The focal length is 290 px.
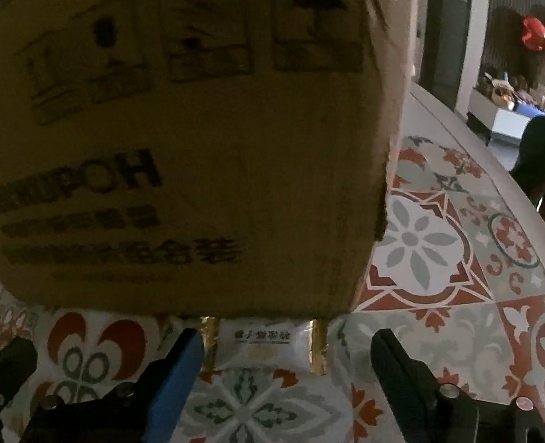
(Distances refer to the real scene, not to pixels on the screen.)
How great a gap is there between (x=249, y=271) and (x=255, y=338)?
41 millimetres

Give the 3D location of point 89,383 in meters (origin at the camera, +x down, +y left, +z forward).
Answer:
(0.079, 0.096, 0.108)

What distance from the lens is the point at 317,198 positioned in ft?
0.245

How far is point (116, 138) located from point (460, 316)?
0.162m

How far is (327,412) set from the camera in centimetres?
9.6

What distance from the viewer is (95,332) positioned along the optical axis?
130 millimetres

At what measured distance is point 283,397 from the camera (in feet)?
0.338

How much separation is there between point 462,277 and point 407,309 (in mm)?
44

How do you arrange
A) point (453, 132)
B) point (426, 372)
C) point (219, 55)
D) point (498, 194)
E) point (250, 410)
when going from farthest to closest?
point (453, 132), point (498, 194), point (250, 410), point (426, 372), point (219, 55)

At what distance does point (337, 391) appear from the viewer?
10.2 centimetres

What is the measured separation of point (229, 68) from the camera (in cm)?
5.2

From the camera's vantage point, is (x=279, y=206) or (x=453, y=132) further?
(x=453, y=132)

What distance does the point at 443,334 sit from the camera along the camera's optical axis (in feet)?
0.372

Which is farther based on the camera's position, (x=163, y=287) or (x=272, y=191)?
(x=163, y=287)

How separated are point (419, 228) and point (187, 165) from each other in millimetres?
151

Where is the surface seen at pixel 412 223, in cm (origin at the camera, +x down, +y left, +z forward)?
(-0.1, -9.0, 17.0)

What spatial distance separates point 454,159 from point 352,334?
20.2cm

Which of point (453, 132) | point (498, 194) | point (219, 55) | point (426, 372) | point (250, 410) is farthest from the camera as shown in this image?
point (453, 132)

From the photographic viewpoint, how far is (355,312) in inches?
5.07

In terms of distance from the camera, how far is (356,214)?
0.256ft

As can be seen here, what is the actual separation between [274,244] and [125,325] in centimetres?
10.3

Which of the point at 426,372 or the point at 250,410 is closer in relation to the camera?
the point at 426,372

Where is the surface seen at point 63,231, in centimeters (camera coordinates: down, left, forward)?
(0.1, 7.9, 8.8)
